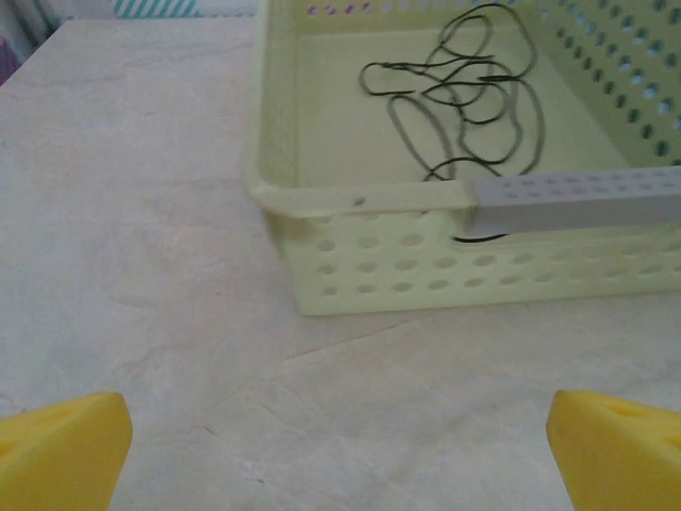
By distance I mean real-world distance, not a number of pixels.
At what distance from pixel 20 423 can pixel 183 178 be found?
7.53 inches

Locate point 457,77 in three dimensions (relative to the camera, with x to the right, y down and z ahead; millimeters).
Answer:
(89, -130, 301)

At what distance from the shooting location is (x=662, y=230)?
14.1cm

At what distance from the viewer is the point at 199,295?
196 millimetres

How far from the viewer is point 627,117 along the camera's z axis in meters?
0.239

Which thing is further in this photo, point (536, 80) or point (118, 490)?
point (536, 80)

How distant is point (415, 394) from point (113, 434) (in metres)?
0.111

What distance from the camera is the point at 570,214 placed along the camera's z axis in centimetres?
11.7

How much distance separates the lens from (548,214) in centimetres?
11.7

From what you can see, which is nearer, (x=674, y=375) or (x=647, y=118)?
(x=674, y=375)

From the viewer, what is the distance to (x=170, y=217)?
227 millimetres

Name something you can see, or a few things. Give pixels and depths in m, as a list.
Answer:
- pale yellow basket (362, 201): 0.115 m

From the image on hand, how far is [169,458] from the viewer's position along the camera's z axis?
0.152m

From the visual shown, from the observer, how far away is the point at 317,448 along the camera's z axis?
153 millimetres

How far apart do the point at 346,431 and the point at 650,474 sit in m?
0.107

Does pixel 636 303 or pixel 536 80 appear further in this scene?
pixel 536 80

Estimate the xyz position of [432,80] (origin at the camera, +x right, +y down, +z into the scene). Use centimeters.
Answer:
(7.1, -12.7, 29.9)

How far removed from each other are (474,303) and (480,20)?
0.901ft
